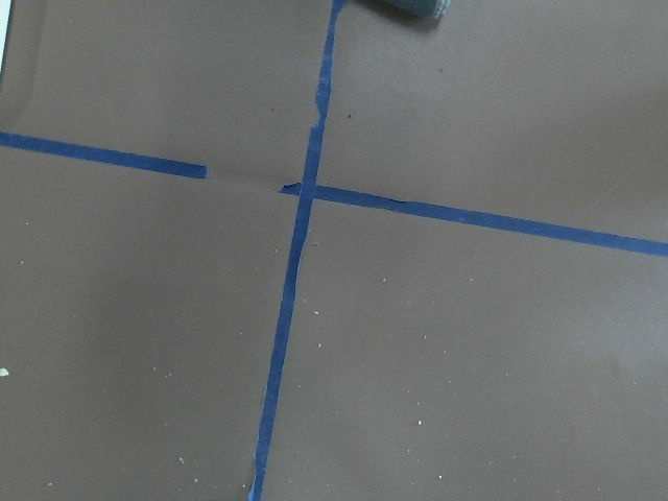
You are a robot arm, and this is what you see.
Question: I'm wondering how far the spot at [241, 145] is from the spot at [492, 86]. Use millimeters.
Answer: 185

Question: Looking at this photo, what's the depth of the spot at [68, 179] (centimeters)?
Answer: 33.6

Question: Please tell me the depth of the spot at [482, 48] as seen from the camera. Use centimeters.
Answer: 34.7

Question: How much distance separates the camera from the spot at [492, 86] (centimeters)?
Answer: 34.8

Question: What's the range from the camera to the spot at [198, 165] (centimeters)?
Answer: 34.0

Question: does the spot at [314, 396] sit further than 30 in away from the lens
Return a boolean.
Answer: false

